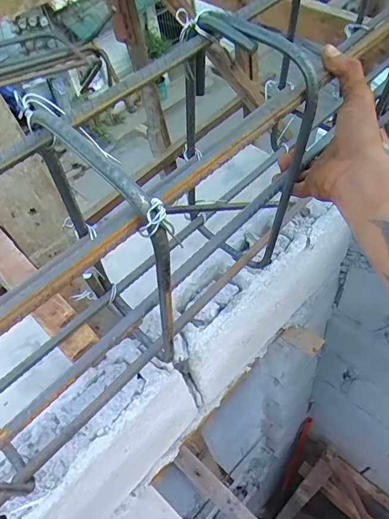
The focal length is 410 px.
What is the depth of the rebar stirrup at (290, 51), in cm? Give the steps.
Endpoints: (197, 16), (271, 257)
Actual size ~ 27.3 cm
Apparent size = sqrt((271 - 197)**2 + (257 - 16)**2) = 252 px
Distance from the camera = focal length * actual size / apparent size = 410 * 27.3 / 252 = 44.4 cm
